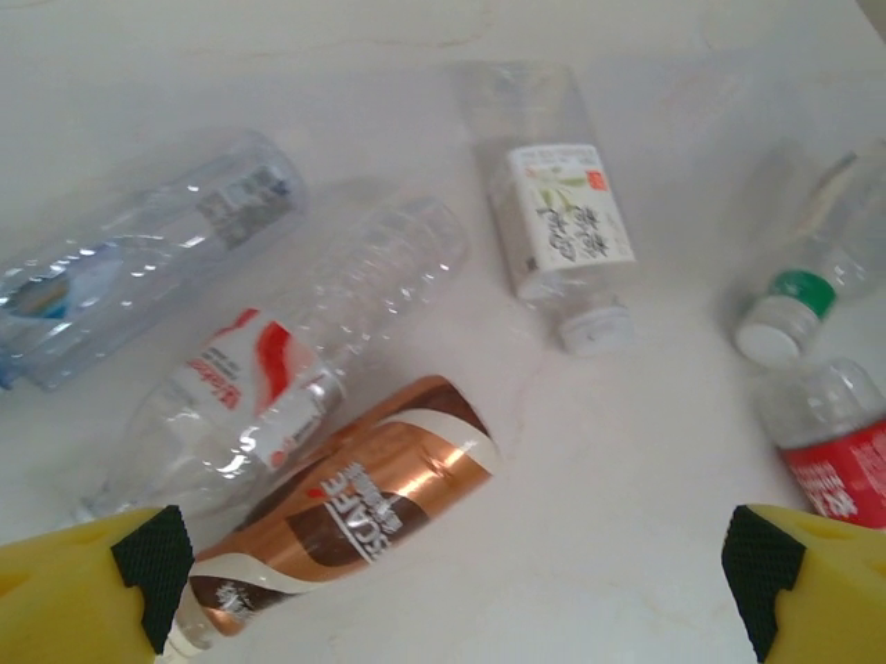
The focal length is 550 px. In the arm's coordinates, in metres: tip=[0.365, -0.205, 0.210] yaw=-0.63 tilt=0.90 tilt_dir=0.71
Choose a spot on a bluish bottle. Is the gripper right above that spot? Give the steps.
Bluish bottle: pixel (139, 256)
Going straight down, the gripper lands at: (358, 555)
Gap right in the image ≈ -0.106 m
Gap up in the image ≈ 0.125 m
Image right, in the arm's axes = (cos(yaw), sin(yaw)) = (cos(-0.63), sin(-0.63)) = (0.808, -0.589)
Image up, in the arm's axes = (-sin(yaw), cos(yaw)) = (0.589, 0.808)
Move = gap right · image right + gap up · image up = -0.106 · (0.808, -0.589) + 0.125 · (0.589, 0.808) = (-0.012, 0.163) m
Target = tip + move = (0.365, -0.205) + (-0.012, 0.163) = (0.353, -0.042) m
Distance to move = √((-0.012)² + 0.163²) = 0.163 m
Lined up (within 0.02 m)? 0.163 ≥ 0.02, so no
